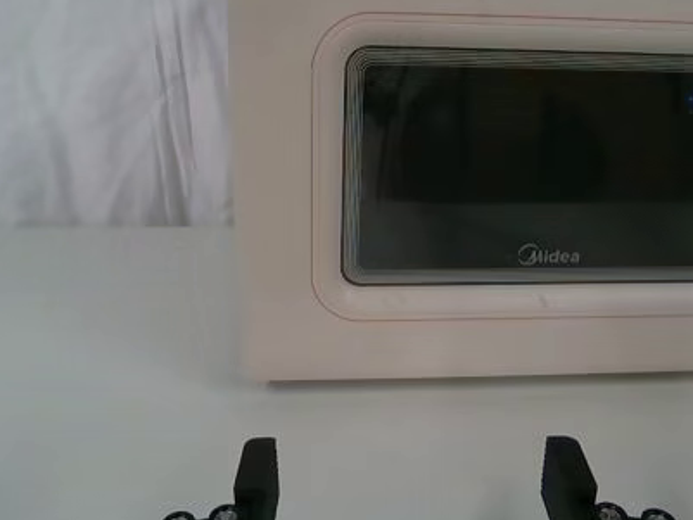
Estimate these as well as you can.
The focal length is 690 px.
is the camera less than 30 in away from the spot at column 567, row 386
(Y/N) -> Y
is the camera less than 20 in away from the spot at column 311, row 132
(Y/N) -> Y
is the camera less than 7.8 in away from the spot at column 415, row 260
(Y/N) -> N
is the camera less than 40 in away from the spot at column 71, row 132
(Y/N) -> Y
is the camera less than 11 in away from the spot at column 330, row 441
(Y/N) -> N
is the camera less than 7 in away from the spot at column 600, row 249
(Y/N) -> N
